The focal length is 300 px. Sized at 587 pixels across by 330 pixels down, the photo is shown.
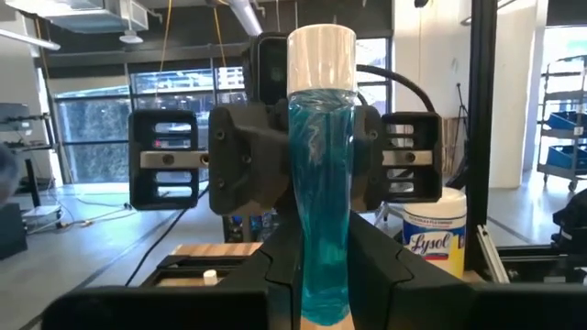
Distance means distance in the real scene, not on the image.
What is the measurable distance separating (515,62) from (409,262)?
16.252 ft

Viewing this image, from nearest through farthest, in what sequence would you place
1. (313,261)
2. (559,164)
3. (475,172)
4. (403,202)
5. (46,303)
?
(313,261), (403,202), (475,172), (46,303), (559,164)

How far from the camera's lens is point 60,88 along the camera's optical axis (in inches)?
190.55

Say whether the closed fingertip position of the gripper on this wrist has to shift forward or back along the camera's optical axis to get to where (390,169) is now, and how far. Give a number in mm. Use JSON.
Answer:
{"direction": "forward", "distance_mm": 73}

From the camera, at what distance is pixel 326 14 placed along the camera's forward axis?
15.107 feet

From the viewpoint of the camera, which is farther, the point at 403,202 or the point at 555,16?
the point at 555,16

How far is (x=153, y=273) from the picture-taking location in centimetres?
69.0

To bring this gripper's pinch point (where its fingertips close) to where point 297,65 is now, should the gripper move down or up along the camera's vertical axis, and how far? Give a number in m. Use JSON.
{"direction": "up", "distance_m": 0.051}

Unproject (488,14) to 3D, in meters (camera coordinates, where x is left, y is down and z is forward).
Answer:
(-0.375, -0.299, 0.570)

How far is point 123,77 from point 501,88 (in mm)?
5633

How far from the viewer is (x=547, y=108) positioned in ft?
13.31

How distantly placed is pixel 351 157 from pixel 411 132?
11.4cm

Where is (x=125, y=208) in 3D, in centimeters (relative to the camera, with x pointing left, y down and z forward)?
(241.8, 58.0, 419.0)

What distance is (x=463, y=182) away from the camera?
63.8cm

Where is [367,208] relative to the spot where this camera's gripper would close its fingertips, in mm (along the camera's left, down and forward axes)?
(-29, 3, 52)

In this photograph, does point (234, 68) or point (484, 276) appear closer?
point (484, 276)

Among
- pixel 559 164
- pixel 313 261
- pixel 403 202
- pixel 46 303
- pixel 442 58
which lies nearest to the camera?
pixel 313 261

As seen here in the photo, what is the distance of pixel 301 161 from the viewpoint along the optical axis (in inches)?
3.66

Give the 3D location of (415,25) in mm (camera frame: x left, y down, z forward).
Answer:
(-1834, -2170, 4482)

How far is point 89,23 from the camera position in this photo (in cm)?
424.9

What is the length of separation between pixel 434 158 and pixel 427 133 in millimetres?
18

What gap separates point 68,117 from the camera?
4.91 meters

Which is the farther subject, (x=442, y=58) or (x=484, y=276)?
(x=442, y=58)

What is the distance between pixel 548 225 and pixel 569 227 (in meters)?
2.91

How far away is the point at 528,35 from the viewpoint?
12.413 feet

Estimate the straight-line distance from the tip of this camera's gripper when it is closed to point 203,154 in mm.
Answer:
87

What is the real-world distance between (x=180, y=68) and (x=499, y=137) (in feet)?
15.90
